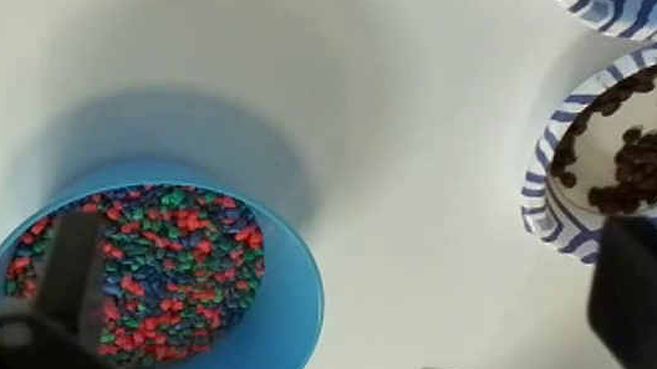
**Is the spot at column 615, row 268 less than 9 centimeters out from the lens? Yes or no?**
no

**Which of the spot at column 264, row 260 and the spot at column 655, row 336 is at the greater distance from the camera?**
The spot at column 264, row 260.

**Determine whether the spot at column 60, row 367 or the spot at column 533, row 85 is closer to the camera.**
Looks like the spot at column 60, row 367.

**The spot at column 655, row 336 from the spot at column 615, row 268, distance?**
1.6 centimeters

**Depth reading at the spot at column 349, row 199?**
It's roughly 51.6 centimeters from the lens.

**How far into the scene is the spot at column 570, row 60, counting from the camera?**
Approximately 49.6 centimeters.

